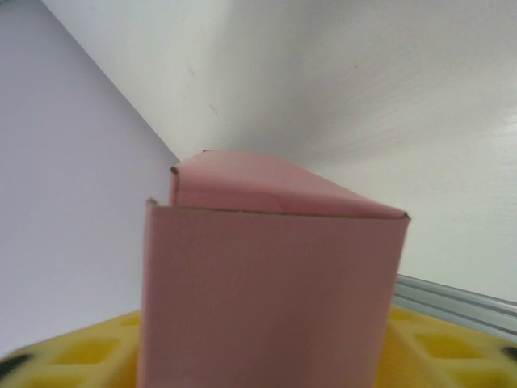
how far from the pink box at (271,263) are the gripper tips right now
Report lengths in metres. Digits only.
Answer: 0.042
